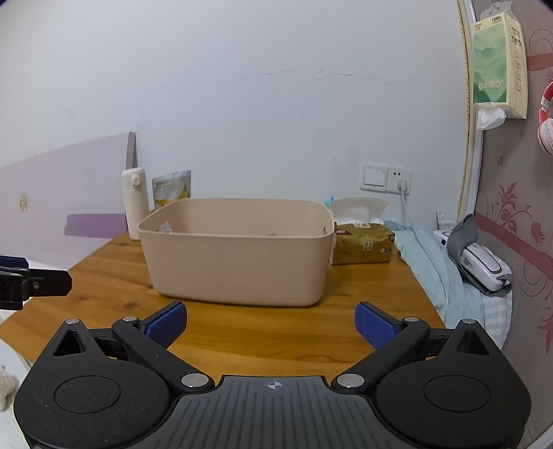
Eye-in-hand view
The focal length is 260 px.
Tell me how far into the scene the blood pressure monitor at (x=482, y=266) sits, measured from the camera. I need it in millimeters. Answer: 483
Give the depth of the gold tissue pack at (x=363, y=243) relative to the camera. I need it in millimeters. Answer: 498
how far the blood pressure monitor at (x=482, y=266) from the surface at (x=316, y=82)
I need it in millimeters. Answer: 694
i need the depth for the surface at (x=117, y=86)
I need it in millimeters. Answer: 773
